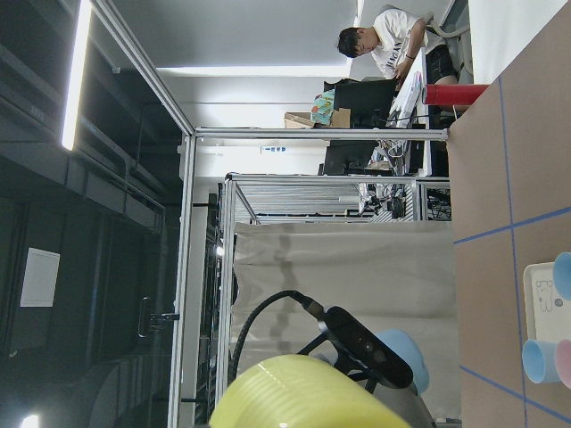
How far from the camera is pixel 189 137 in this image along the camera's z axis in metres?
1.48

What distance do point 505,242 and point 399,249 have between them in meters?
0.94

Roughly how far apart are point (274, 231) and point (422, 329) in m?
0.83

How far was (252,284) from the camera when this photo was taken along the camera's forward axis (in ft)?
6.48

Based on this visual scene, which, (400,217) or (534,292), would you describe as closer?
(534,292)

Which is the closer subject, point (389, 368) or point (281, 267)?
point (389, 368)

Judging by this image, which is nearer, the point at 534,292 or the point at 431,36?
the point at 534,292

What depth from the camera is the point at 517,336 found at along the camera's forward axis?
97.1cm

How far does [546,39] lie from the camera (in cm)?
86.9

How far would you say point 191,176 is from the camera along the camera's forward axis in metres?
1.48

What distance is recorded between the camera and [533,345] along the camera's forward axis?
76.1 cm

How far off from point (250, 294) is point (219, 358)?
321mm

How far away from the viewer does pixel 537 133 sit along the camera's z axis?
2.952 feet

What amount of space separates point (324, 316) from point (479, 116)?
1060 millimetres

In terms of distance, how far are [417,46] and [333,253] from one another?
1.56 metres

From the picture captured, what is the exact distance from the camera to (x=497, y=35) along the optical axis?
1.30 m

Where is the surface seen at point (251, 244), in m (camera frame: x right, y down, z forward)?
(-0.172, 0.156, 2.003)

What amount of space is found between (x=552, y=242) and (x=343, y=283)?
1.19 metres

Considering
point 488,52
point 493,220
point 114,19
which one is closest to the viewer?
point 114,19

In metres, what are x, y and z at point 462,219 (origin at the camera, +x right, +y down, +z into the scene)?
(0.564, 0.023, 1.322)

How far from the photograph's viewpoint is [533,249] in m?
0.92

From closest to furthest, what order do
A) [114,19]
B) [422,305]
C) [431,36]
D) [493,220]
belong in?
[114,19] → [493,220] → [422,305] → [431,36]

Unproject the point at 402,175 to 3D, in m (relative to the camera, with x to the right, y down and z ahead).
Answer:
(0.632, -0.204, 2.244)
